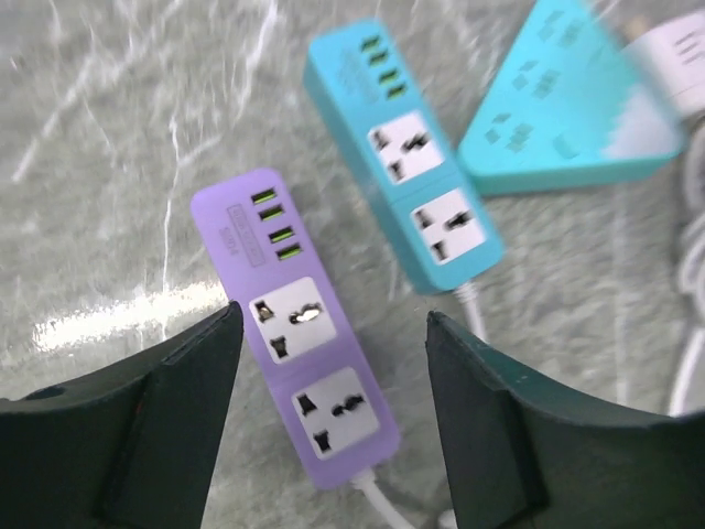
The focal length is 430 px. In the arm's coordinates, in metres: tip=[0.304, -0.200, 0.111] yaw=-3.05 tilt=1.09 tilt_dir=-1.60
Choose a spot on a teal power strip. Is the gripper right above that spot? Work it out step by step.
Teal power strip: pixel (568, 116)
Going straight down, the gripper lands at: (310, 328)
Error right in the picture ≈ 0.148 m
Error up in the picture ≈ 0.126 m
Picture right, in the arm's axes = (cos(yaw), sin(yaw)) = (cos(-3.05), sin(-3.05)) = (-0.996, -0.091)
Picture up, in the arm's axes = (-sin(yaw), cos(yaw)) = (0.091, -0.996)
Move = error right × picture right + error up × picture up = 0.148 × (-0.996, -0.091) + 0.126 × (0.091, -0.996) = (-0.136, -0.139) m
Target = tip + move = (0.304, -0.200) + (-0.136, -0.139) = (0.168, -0.339) m
Distance to move = √((-0.136)² + (-0.139)²) = 0.194 m
Lined up (within 0.02 m)? 0.194 ≥ 0.02, so no
